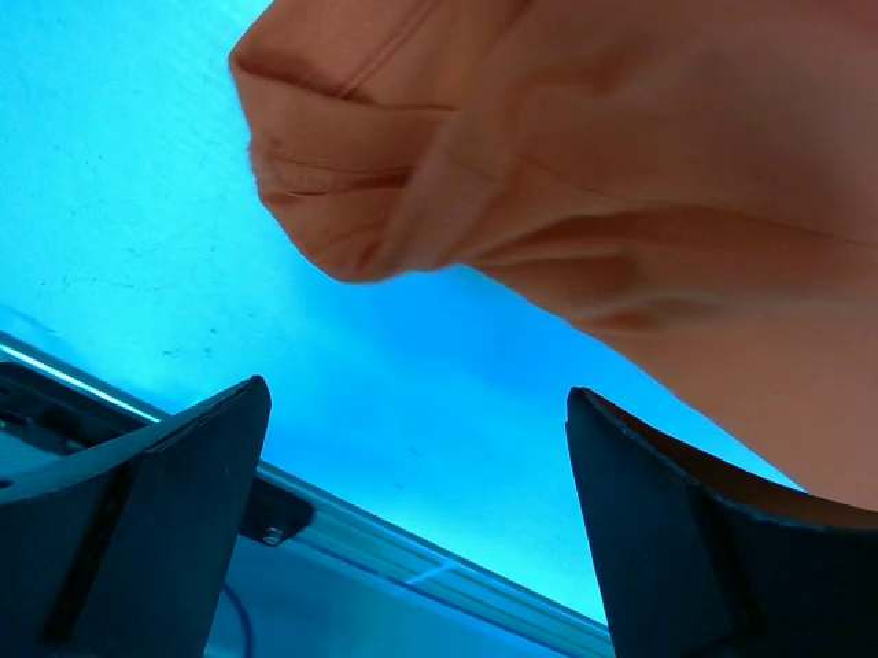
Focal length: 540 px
Query: In this picture, the orange shirt located at x=616, y=178 is left of the gripper or right?
Result: right
Query: In this picture, the metal rail located at x=412, y=569 is left of the gripper or right?
Result: left
Query: distance camera the metal rail located at x=412, y=569
Measure in mm. Leave out the unit.
Result: 396
